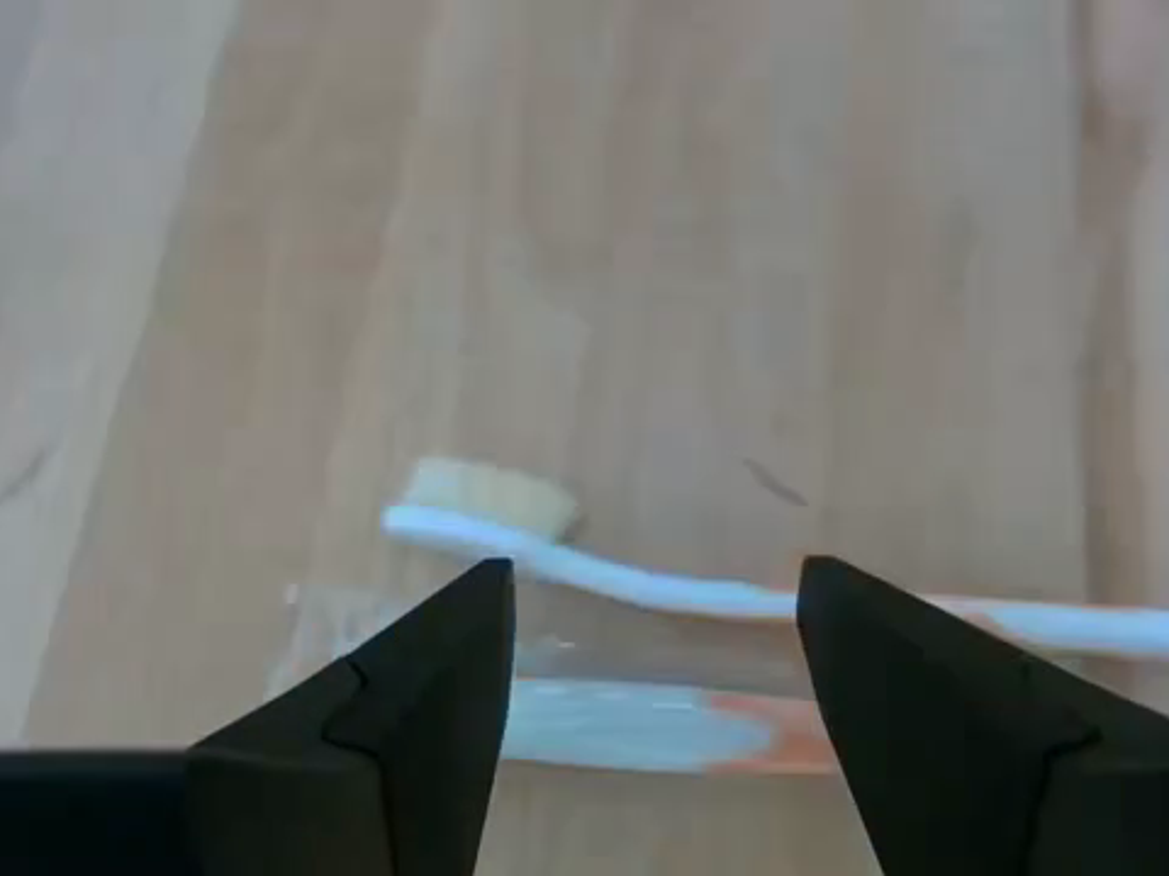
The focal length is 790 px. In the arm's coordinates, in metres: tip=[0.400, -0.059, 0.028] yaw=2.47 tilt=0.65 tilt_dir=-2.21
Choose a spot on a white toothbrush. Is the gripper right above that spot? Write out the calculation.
White toothbrush: at (675, 585)
Going straight down, the gripper lands at: (643, 607)
Gap right in the image ≈ 0.005 m
Gap up in the image ≈ 0.004 m
Image right, in the arm's axes = (cos(yaw), sin(yaw)) = (cos(2.47), sin(2.47)) = (-0.783, 0.622)
Image up, in the arm's axes = (-sin(yaw), cos(yaw)) = (-0.622, -0.783)
Move = gap right × image right + gap up × image up = 0.005 × (-0.783, 0.622) + 0.004 × (-0.622, -0.783) = (-0.006, 0.000) m
Goal = tip + move = (0.400, -0.059) + (-0.006, 0.000) = (0.394, -0.059) m
Length of the move = √((-0.006)² + 0.000²) = 0.006 m
Lined up (within 0.02 m)? 0.006 < 0.02, so yes
